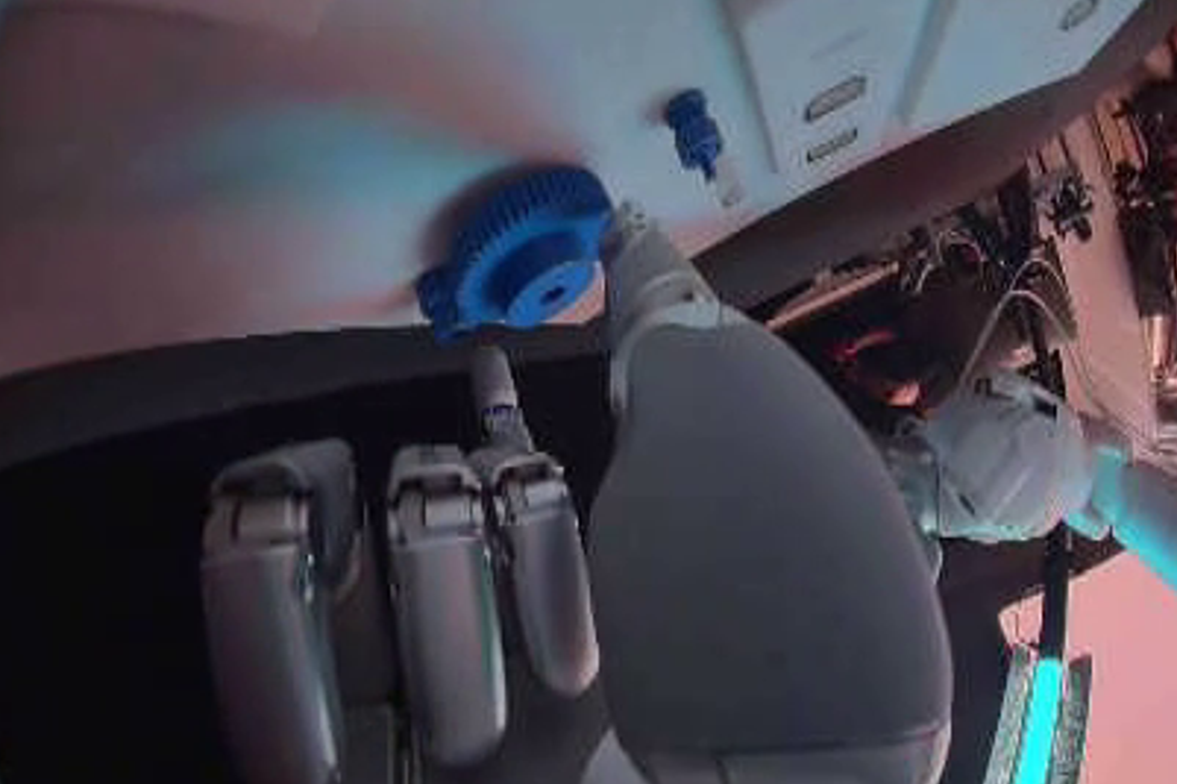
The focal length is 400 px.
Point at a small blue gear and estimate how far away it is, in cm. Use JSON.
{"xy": [532, 245], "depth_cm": 12.1}
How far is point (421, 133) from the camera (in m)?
0.078
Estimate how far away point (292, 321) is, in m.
0.119
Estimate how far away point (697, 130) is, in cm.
10.2
